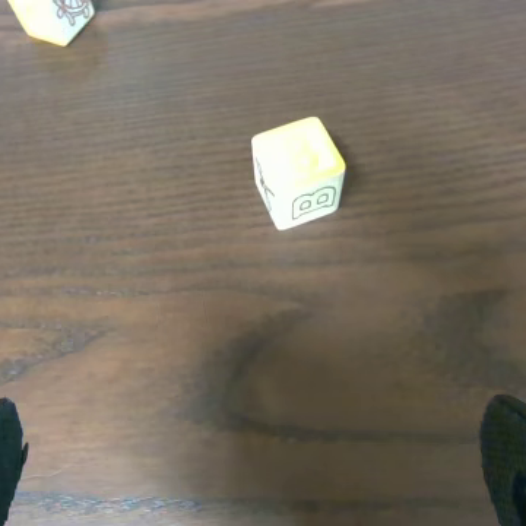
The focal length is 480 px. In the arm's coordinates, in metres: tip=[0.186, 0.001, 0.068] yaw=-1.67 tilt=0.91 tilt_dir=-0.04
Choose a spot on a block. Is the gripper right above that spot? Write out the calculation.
Block: at (295, 154)
Going straight down, the gripper lands at: (263, 466)
Error right in the image ~ 0.016 m
Error up in the image ~ 0.111 m
Image right, in the arm's axes = (cos(yaw), sin(yaw)) = (cos(-1.67), sin(-1.67)) = (-0.099, -0.995)
Image up, in the arm's axes = (-sin(yaw), cos(yaw)) = (0.995, -0.099)
Move = error right * image right + error up * image up = 0.016 * (-0.099, -0.995) + 0.111 * (0.995, -0.099) = (0.109, -0.027) m
Goal = tip + move = (0.186, 0.001) + (0.109, -0.027) = (0.295, -0.026) m
Distance to move = sqrt(0.109**2 + (-0.027)**2) = 0.112 m
Lined up (within 0.02 m)? 0.112 >= 0.02, so no
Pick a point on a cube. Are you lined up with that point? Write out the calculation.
Cube: at (51, 21)
Going straight down, the gripper lands at: (263, 466)
Error right in the image ~ -0.113 m
Error up in the image ~ 0.222 m
Image right, in the arm's axes = (cos(yaw), sin(yaw)) = (cos(-1.67), sin(-1.67)) = (-0.099, -0.995)
Image up, in the arm's axes = (-sin(yaw), cos(yaw)) = (0.995, -0.099)
Move = error right * image right + error up * image up = -0.113 * (-0.099, -0.995) + 0.222 * (0.995, -0.099) = (0.232, 0.090) m
Goal = tip + move = (0.186, 0.001) + (0.232, 0.090) = (0.418, 0.091) m
Distance to move = sqrt(0.232**2 + 0.090**2) = 0.249 m
Lined up (within 0.02 m)? 0.249 >= 0.02, so no
